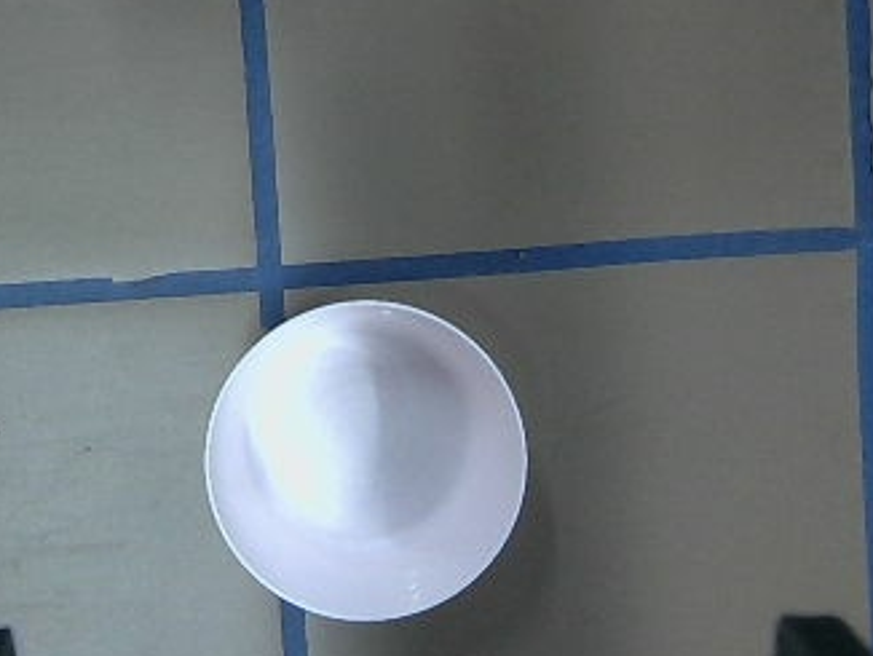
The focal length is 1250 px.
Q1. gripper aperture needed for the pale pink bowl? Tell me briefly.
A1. Width-wise, the pale pink bowl comes in at 12.0 cm.

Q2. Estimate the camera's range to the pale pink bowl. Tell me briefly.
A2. In this image, the depth of the pale pink bowl is roughly 49.5 cm.

